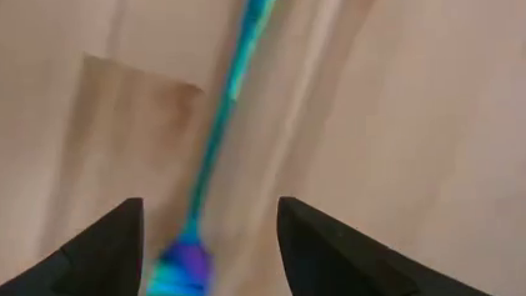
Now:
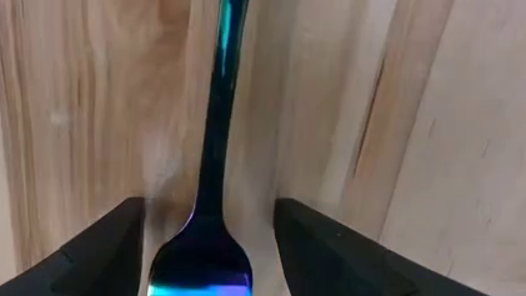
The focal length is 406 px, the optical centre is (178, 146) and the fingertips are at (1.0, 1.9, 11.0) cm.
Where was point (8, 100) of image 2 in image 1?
[70, 146]
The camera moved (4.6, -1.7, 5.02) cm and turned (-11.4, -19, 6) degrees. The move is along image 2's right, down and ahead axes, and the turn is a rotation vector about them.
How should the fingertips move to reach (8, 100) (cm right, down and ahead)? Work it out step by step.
In image 1: (70, 146)
Lens distortion: small
Corrected for the turn = (70, 146) rotated by (11.4, 19, -6) degrees = (203, 69)
Parallax in x = 203 − 8 = 195 px
Pixels from centre = 203 − 178 = 25 px
Depth = (focal length × move right − pixels from centre × move ahead) ÷ parallax = (406 × 4.6 − 25 × 5.02) ÷ 195 = (1867.6 − 125.5) ÷ 195 = 1742.1 ÷ 195 = 8.9 cm
Right of the camera = (x − centre x) × depth ÷ focal length = (8 − 178) × 8.9 ÷ 406 = -3.7 cm
Down from the camera = (y − centre y) × depth ÷ focal length = (100 − 146) × 8.9 ÷ 406 = -1.0 cm
Offset = (right, down, depth) − fingertips = (-3.7, -1.0, 8.9) − (1.0, 1.9, 11.0) = (-4.7, -2.9, -2.1) cm
Between the fingers? no
